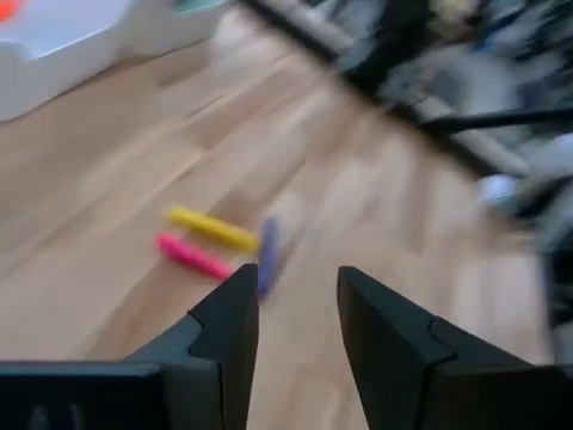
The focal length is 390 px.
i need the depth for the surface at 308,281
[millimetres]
356 millimetres

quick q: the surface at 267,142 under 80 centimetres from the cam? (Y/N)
Y

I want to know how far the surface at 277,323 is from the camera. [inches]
12.4 inches

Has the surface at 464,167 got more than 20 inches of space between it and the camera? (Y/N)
Y

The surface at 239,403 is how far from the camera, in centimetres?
7.3 centimetres

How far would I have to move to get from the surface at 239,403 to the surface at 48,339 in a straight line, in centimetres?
21.4 centimetres

